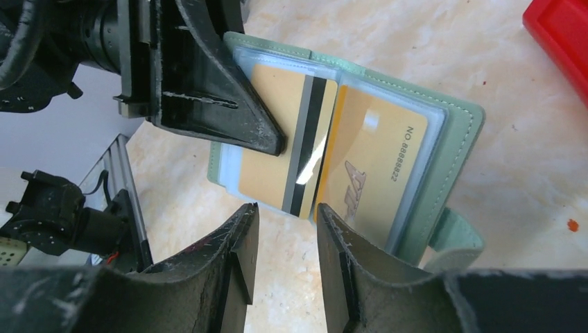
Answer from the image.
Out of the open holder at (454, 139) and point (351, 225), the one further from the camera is point (351, 225).
